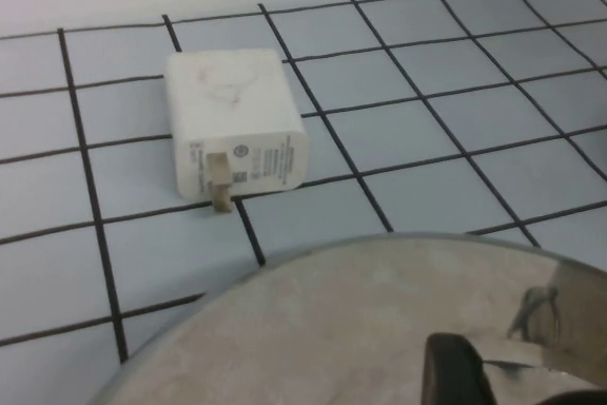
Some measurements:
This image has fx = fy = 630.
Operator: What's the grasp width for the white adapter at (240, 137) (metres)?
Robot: roughly 0.045 metres
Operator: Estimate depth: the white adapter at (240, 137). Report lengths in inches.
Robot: roughly 8.5 inches
